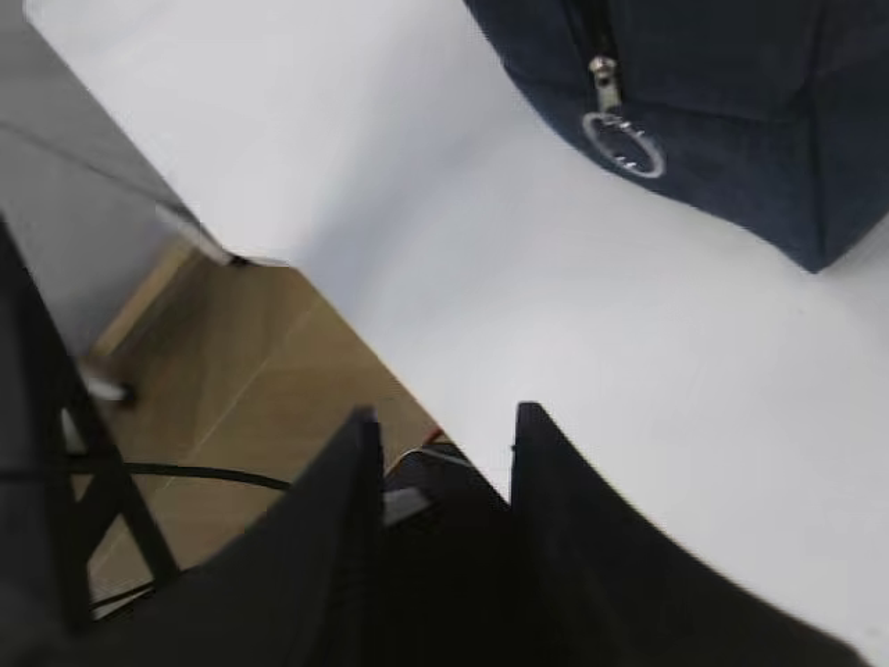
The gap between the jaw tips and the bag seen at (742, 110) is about 132mm.
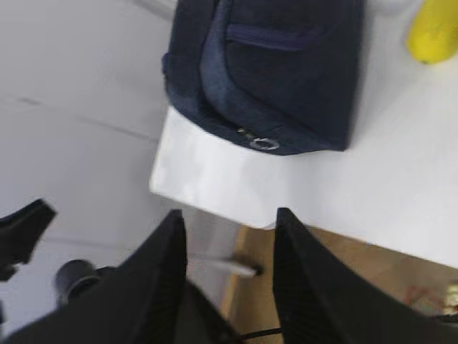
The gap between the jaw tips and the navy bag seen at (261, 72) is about 250mm.
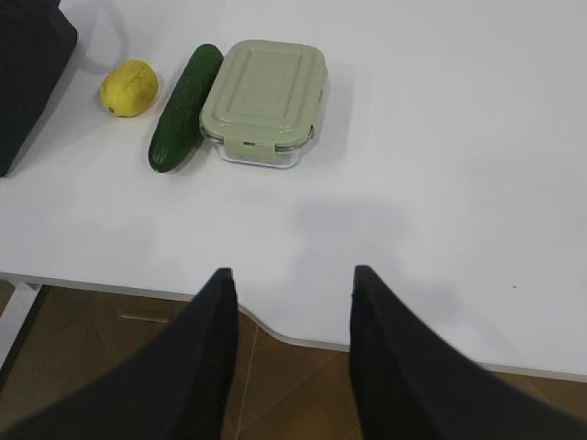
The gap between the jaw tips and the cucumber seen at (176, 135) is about 336mm.
